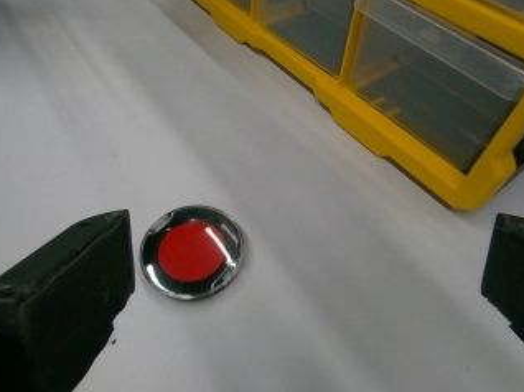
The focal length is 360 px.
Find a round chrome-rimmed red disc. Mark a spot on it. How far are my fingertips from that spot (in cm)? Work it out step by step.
Where the fingertips would meet: at (299, 215), depth ~ 11.2 cm
Round chrome-rimmed red disc: at (193, 239), depth ~ 21.9 cm
Forward = object depth - fingertip depth = 21.9 - 11.2 = 10.7 cm
Right of the fingertips ~ -5.6 cm
Down from the fingertips ~ 2.1 cm
Straight-line distance = sqrt(forward**2 + right**2 + down**2) = sqrt(10.7**2 + (-5.6)**2 + 2.1**2) = 12.3 cm
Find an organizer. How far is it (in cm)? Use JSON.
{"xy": [455, 81], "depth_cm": 21.1}
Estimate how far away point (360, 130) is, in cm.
27.6
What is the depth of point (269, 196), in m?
0.248
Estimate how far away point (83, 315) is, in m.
0.069
